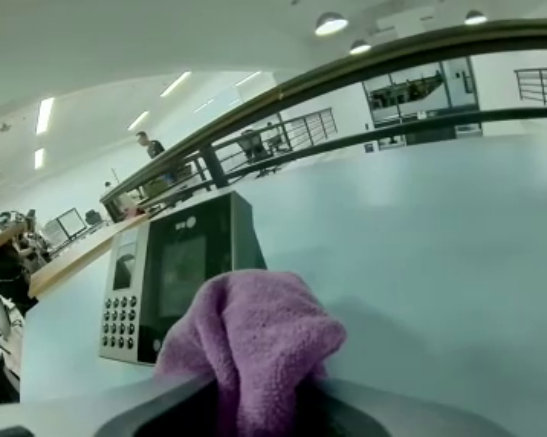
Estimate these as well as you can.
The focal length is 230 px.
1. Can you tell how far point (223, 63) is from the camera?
3.257 m.
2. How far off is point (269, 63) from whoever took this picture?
4.190 m.
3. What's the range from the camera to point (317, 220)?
0.332 m.
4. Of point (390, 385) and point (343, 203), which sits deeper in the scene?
Point (343, 203).
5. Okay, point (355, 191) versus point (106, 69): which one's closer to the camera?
Point (355, 191).
